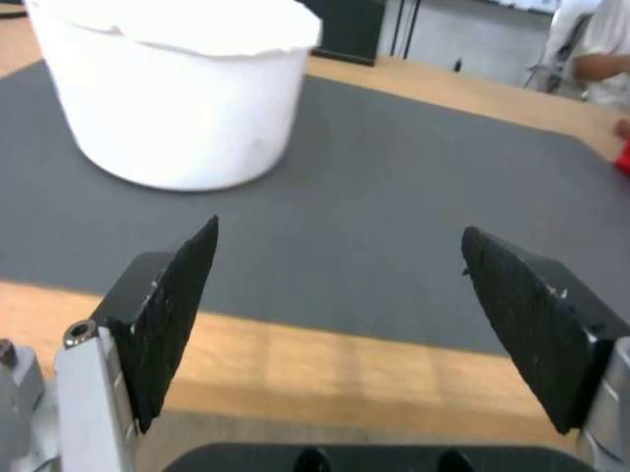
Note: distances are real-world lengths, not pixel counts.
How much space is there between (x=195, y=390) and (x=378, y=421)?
96 mm

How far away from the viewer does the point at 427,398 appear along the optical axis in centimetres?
17.4

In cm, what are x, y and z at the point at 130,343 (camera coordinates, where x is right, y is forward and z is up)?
(-4.3, 7.5, -1.9)

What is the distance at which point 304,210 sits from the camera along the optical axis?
0.868 ft

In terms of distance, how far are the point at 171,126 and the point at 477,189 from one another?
0.30 meters

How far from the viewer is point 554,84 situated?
1.83m

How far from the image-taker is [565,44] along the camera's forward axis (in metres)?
1.82

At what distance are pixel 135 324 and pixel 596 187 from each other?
1.752 feet

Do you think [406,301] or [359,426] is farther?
[406,301]

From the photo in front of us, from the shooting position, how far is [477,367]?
0.633ft

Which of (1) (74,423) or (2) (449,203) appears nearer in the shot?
(1) (74,423)

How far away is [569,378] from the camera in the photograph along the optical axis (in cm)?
8.2

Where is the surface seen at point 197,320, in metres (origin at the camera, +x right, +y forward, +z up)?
(-0.065, 0.179, -0.034)

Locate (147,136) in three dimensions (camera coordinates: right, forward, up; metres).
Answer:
(-0.113, 0.217, 0.053)

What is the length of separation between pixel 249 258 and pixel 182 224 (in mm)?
53

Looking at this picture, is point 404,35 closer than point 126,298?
No

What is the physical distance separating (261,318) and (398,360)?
81 mm

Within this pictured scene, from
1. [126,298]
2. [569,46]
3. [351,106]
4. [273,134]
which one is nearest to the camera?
[126,298]

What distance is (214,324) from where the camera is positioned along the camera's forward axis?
0.18 m

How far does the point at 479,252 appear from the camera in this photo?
11.7cm

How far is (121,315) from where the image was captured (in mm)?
77

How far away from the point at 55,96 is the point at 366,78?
44.5cm

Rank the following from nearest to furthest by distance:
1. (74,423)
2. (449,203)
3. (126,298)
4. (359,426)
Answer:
(74,423), (126,298), (359,426), (449,203)
